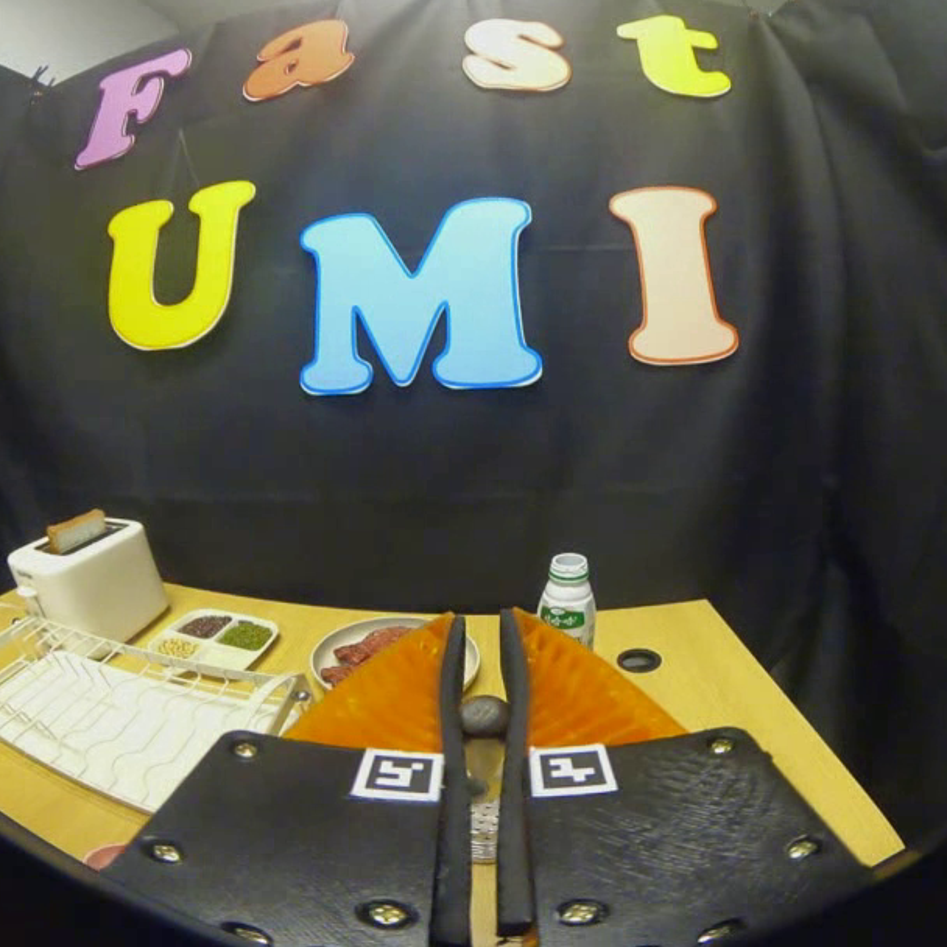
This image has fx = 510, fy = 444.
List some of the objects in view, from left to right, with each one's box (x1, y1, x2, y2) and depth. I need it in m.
- white toaster: [8, 517, 168, 642], 0.501 m
- colorful letter: [107, 181, 255, 350], 0.702 m
- divided food tray: [142, 607, 279, 670], 0.552 m
- colorful letter: [241, 19, 354, 101], 0.670 m
- colorful letter: [301, 198, 542, 396], 0.680 m
- colorful letter: [463, 19, 572, 92], 0.658 m
- white bottle: [537, 553, 595, 648], 0.449 m
- colorful letter: [609, 187, 738, 366], 0.670 m
- colorful letter: [615, 14, 730, 98], 0.639 m

